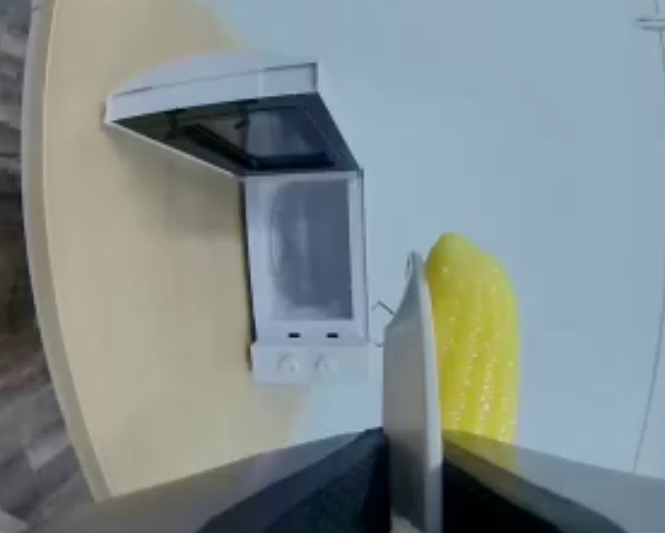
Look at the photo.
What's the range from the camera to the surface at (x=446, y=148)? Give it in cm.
108.9 centimetres

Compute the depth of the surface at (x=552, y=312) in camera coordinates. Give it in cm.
112.3 centimetres

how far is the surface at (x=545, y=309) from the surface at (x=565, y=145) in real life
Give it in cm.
57.2 centimetres

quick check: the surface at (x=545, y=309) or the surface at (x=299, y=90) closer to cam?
the surface at (x=299, y=90)

